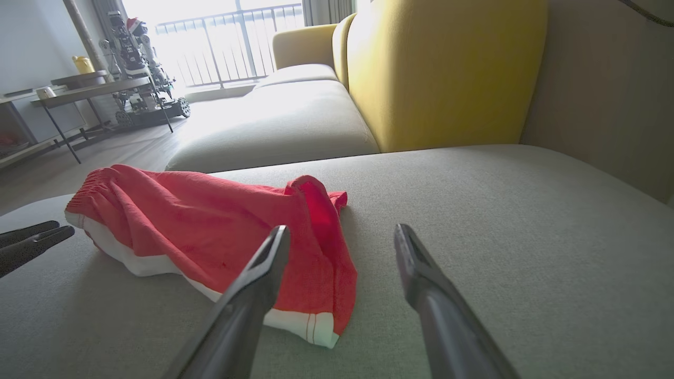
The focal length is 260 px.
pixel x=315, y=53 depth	7.3 feet
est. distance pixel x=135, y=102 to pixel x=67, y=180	3.9 feet
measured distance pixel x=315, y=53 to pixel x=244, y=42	4.0 feet
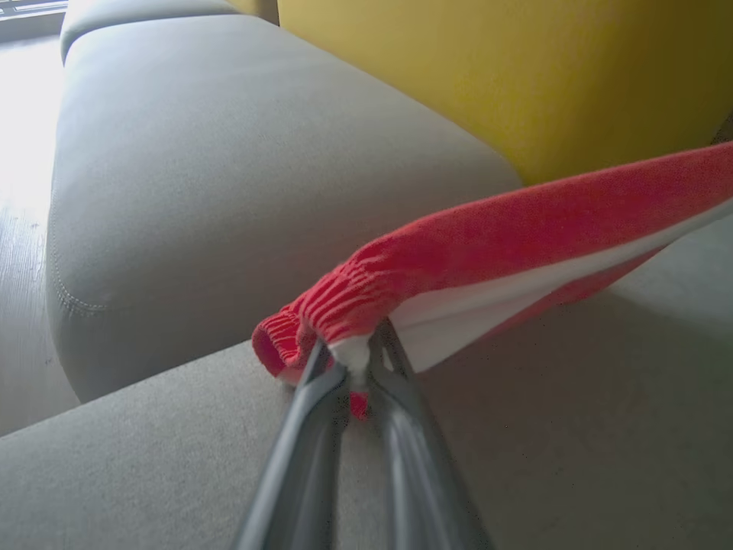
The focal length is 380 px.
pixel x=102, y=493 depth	0.6 feet
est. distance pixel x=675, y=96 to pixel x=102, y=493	1.9 feet
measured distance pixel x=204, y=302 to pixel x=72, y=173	1.0 feet
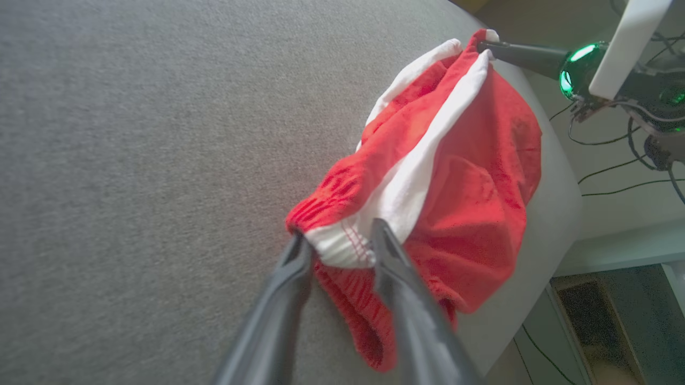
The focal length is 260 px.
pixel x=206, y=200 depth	0.4 feet
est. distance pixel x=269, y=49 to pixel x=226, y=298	0.4 feet
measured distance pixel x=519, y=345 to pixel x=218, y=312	2.6 feet
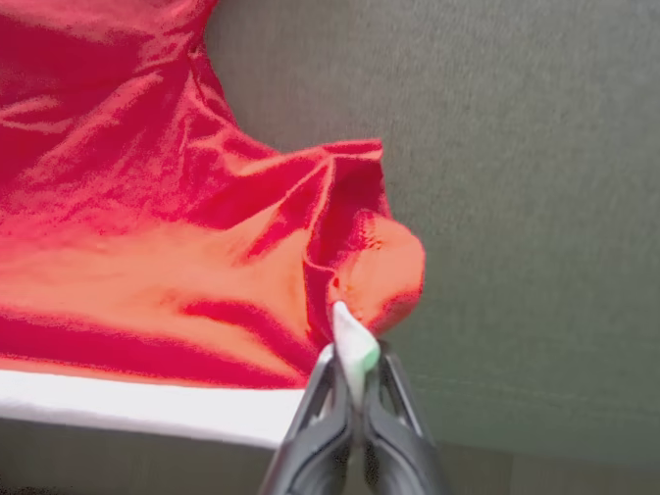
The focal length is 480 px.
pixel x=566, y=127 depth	0.6 feet
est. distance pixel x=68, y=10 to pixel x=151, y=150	0.2 feet
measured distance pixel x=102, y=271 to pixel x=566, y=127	0.6 feet
